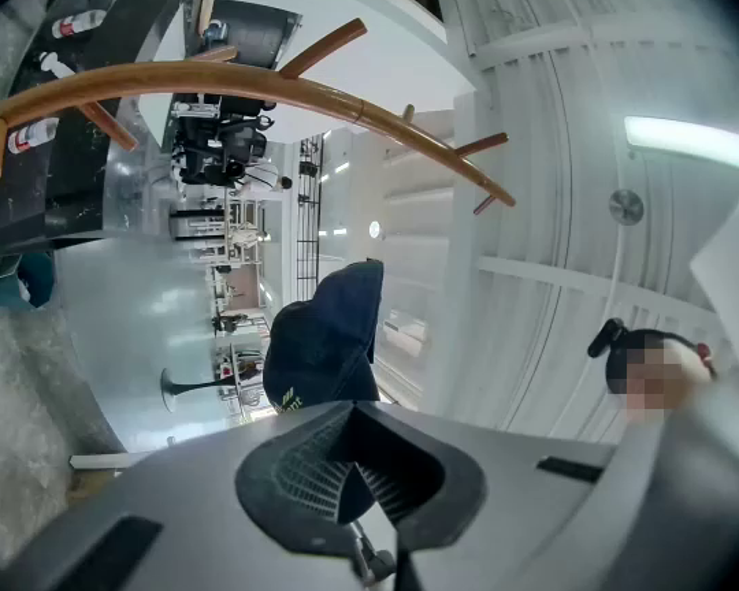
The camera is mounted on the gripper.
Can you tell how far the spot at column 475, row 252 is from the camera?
161.2 cm.
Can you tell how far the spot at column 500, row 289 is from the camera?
164.6 cm.
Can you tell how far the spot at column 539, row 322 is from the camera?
138.3 cm.
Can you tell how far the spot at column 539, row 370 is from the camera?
137.6 cm.
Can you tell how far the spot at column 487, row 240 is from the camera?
163.0 cm.
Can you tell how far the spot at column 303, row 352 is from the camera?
17.6 cm.
